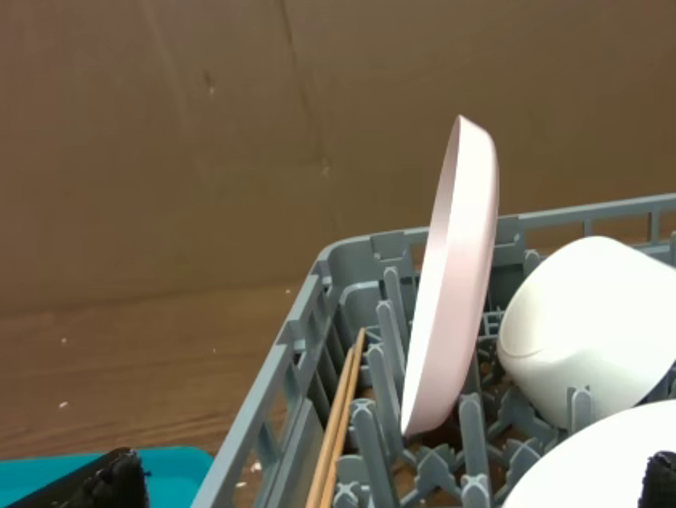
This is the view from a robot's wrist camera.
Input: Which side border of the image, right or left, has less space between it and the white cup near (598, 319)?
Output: Right.
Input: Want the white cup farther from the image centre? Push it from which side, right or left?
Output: Left.
